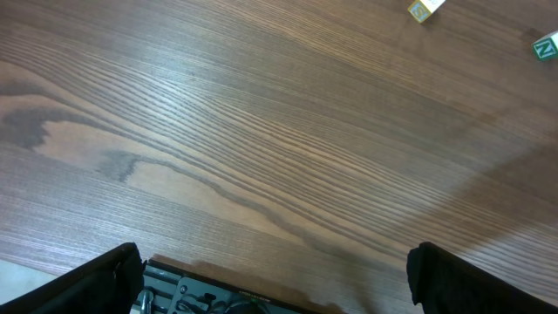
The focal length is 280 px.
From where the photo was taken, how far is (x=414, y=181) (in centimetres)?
42.0

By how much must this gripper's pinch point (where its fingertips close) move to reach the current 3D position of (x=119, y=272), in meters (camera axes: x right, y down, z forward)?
(-0.047, 0.001, -0.012)

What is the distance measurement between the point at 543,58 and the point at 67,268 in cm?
76.3

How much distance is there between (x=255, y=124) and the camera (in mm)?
402

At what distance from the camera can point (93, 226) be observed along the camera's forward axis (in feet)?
1.253

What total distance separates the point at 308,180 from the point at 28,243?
1.271 feet

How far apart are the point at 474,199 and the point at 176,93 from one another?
46.8cm

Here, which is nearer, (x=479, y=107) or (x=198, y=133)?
(x=198, y=133)

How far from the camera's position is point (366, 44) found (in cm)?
41.8

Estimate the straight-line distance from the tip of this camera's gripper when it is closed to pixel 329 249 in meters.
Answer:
0.335

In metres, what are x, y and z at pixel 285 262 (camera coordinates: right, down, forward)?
(0.008, 0.148, 0.402)

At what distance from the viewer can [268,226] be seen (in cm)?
40.1

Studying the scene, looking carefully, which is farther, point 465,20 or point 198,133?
point 465,20

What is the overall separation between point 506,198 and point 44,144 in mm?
677

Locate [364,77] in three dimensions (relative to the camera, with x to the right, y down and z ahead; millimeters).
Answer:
(125, -119, 417)

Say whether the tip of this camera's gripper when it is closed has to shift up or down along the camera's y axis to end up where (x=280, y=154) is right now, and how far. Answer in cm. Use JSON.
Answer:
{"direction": "up", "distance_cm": 3.8}

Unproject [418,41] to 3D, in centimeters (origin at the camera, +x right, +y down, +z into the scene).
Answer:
(21.0, -17.6, 42.5)

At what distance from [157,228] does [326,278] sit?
0.249 meters

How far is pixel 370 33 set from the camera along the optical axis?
16.48 inches

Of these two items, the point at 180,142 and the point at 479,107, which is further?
the point at 479,107

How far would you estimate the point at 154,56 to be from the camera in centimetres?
39.3

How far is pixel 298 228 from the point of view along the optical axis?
404mm

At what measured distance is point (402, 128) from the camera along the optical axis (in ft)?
1.377

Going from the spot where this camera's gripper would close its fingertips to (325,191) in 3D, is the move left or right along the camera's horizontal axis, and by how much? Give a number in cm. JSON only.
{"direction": "right", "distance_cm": 6.7}

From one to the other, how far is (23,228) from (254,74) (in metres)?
0.374
